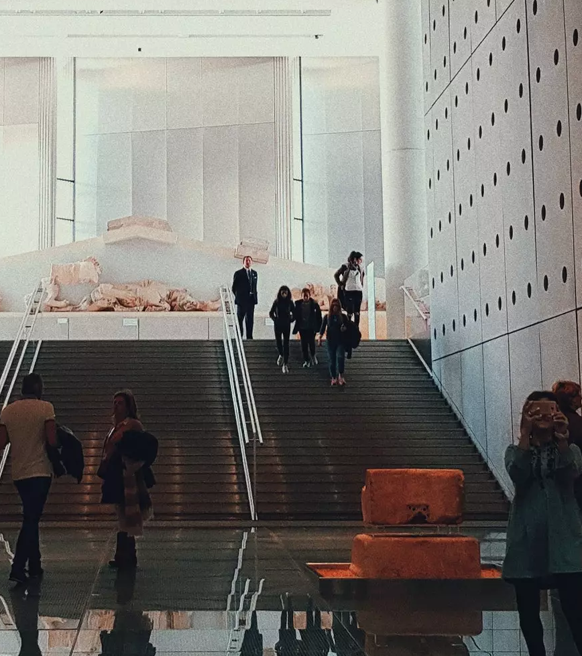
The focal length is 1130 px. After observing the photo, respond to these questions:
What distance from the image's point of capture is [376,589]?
26.2 ft

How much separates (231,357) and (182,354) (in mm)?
1835

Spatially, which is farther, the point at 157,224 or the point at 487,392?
the point at 157,224

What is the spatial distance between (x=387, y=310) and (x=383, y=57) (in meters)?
6.05

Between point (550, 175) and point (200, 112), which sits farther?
point (200, 112)

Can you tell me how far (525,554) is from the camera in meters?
5.26

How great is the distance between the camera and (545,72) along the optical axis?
14955 millimetres

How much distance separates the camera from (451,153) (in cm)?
1967

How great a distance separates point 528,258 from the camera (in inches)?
609

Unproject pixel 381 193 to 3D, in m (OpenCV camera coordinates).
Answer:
(3.10, -4.64, 39.91)

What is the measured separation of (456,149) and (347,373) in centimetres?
427

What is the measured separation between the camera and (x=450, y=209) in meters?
19.6

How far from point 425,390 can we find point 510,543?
14.6m

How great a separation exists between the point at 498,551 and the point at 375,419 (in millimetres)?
7002

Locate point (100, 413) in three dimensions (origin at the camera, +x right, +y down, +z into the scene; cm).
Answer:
(-294, 132, 1726)

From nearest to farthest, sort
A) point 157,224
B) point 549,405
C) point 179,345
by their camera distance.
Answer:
1. point 549,405
2. point 179,345
3. point 157,224

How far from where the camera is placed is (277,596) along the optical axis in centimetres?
815

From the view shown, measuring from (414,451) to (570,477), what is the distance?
1160 cm

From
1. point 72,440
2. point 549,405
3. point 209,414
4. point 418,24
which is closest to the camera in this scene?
point 549,405

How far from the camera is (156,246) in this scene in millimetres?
31349

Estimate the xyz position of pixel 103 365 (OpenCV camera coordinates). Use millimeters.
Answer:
(-3251, 648, 19387)

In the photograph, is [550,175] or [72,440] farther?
[550,175]

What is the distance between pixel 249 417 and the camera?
17.5 metres
